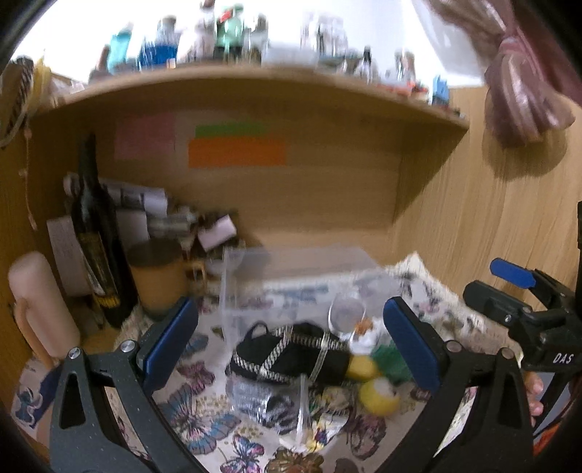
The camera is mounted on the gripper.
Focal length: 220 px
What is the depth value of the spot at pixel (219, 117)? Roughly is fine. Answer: 38cm
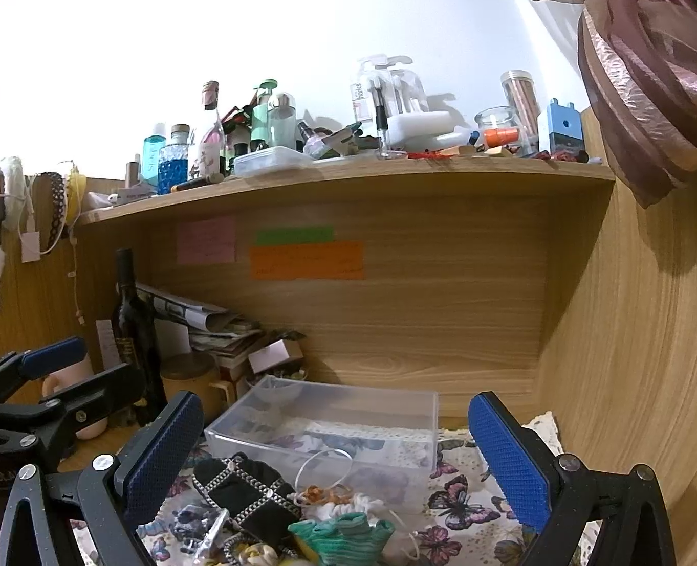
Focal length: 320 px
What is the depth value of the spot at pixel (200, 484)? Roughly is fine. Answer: 24cm
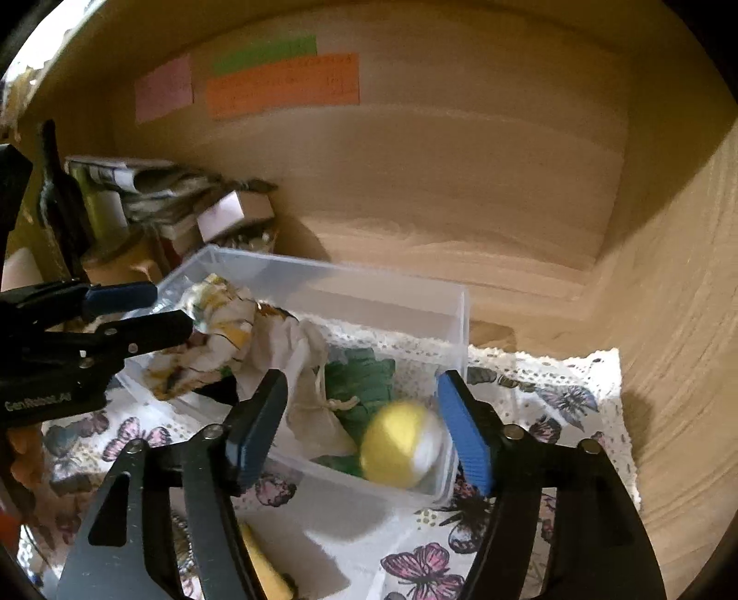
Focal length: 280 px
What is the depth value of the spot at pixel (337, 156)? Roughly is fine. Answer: 29cm
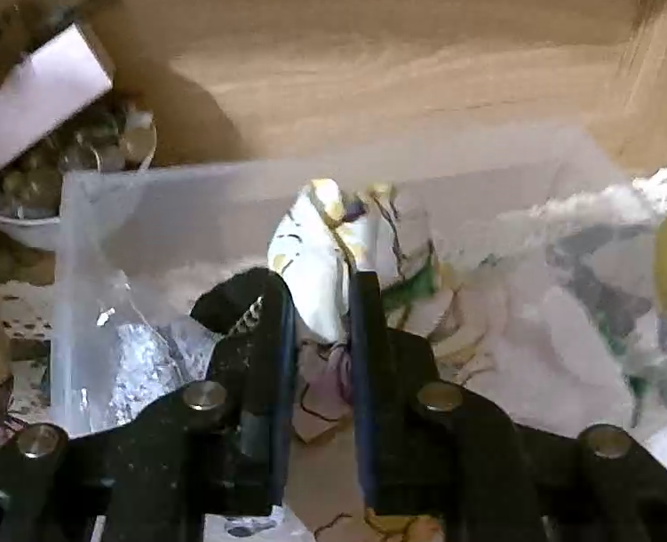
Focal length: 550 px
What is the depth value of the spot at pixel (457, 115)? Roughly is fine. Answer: 40cm
